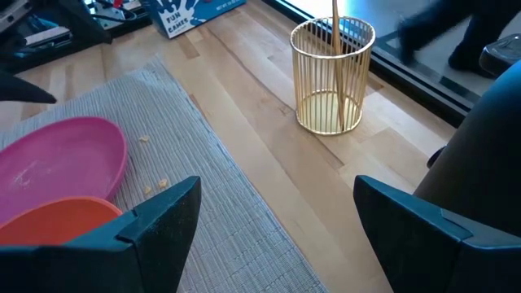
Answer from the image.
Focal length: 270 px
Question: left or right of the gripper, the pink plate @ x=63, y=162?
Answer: left

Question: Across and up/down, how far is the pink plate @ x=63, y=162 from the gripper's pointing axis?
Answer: left 25.9 cm, down 8.1 cm

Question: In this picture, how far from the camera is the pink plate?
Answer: around 33.8 cm

